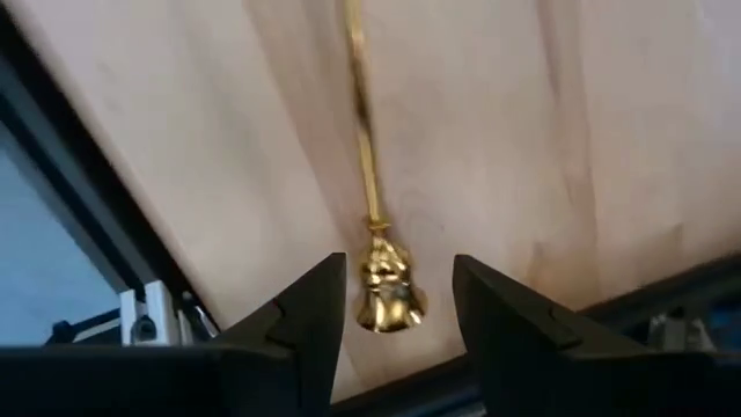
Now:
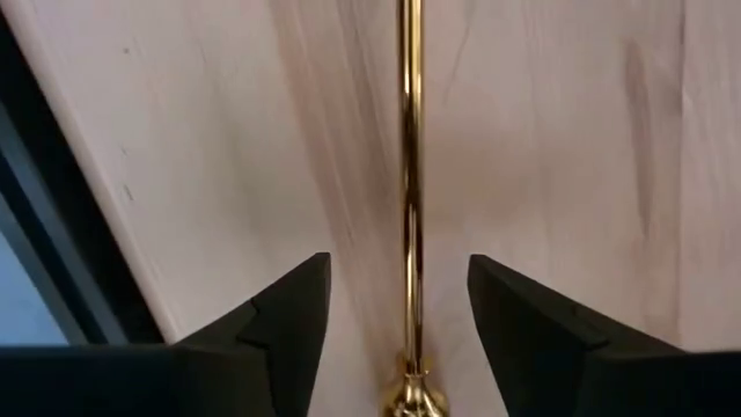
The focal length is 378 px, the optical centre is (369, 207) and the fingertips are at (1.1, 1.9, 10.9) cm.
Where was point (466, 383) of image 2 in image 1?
[425, 248]
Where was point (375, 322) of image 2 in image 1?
[343, 207]
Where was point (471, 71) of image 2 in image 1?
out of view
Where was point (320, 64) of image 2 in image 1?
out of view
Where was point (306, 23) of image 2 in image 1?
out of view
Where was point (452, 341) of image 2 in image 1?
[409, 211]
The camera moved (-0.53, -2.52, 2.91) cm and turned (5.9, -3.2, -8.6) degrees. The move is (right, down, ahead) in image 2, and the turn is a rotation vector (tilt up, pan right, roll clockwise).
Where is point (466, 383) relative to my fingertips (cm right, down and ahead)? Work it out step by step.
Match in image 1: (425, 248)
Lens distortion: small
Without the rotation = (425, 248) rotated by (-5.9, 3.2, 8.6) degrees = (438, 298)
Disparity in y = 298 − 383 = -85 px
Pixels from centre = 298 − 207 = 91 px
Depth = (focal length × move down − pixels from centre × move ahead) ÷ disparity = (378 × (-2.52) − 91 × 2.91) ÷ (-85) = (-952.56 − 264.81) ÷ (-85) = -1217.37 ÷ (-85) = 14.3 cm
Right of the camera = (x − centre x) × depth ÷ focal length = (466 − 369) × 14.3 ÷ 378 = 3.7 cm
Down from the camera = (y − centre y) × depth ÷ focal length = (383 − 207) × 14.3 ÷ 378 = 6.7 cm
From the fingertips = (right, down, depth) − fingertips = (3.7, 6.7, 14.3) − (1.1, 1.9, 10.9) = (2.6, 4.8, 3.4) cm
Is that point where the fingertips would close? no
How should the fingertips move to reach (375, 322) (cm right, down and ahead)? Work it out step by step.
Match in image 1: (343, 207)
Lens distortion: small
Without the rotation = (343, 207) rotated by (-5.9, 3.2, 8.6) degrees = (361, 244)
Disparity in y = 244 − 322 = -78 px
Pixels from centre = 244 − 207 = 37 px
Depth = (focal length × move down − pixels from centre × move ahead) ÷ disparity = (378 × (-2.52) − 37 × 2.91) ÷ (-78) = (-952.56 − 107.67) ÷ (-78) = -1060.23 ÷ (-78) = 13.6 cm
Right of the camera = (x − centre x) × depth ÷ focal length = (375 − 369) × 13.6 ÷ 378 = 0.2 cm
Down from the camera = (y − centre y) × depth ÷ focal length = (322 − 207) × 13.6 ÷ 378 = 4.1 cm
From the fingertips = (right, down, depth) − fingertips = (0.2, 4.1, 13.6) − (1.1, 1.9, 10.9) = (-0.9, 2.2, 2.7) cm
Is that point where the fingertips would close? no
